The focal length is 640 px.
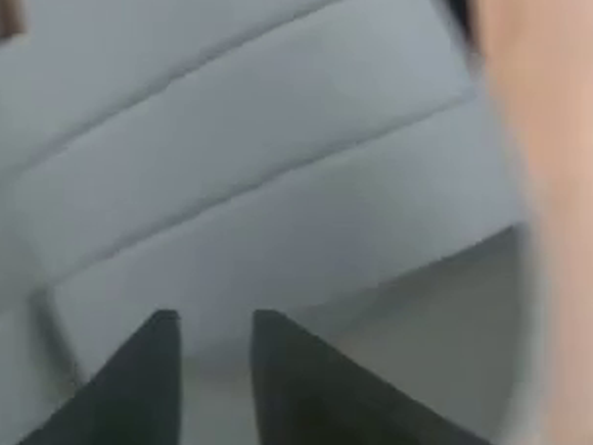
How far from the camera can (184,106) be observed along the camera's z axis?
0.121 m

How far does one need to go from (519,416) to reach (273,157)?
68 millimetres

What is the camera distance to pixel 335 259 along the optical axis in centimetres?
12.2

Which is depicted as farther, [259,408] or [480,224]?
[480,224]

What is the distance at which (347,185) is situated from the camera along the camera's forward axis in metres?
0.122

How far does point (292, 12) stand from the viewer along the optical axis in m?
0.121

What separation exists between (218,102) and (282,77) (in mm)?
13

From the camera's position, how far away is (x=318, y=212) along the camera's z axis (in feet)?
0.401

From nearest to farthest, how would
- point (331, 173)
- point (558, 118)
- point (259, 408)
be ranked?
point (259, 408)
point (331, 173)
point (558, 118)

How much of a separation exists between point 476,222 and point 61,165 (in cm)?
8.1

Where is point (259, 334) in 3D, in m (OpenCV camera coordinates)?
(-0.006, 0.018, 0.101)

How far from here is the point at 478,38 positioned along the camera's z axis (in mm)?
357

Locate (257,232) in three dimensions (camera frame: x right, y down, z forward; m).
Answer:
(-0.008, 0.002, 0.122)

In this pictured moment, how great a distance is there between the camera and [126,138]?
0.122 metres

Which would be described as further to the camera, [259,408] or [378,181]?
[378,181]

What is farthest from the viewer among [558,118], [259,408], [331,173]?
[558,118]

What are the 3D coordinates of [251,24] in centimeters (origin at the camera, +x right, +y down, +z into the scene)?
(-0.9, -3.7, 12.1)

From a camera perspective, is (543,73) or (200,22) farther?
(543,73)

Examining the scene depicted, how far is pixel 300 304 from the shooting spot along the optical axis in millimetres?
122

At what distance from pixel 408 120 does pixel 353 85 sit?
12mm

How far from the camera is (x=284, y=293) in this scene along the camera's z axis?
0.402ft

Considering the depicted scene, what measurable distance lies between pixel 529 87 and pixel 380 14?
258mm
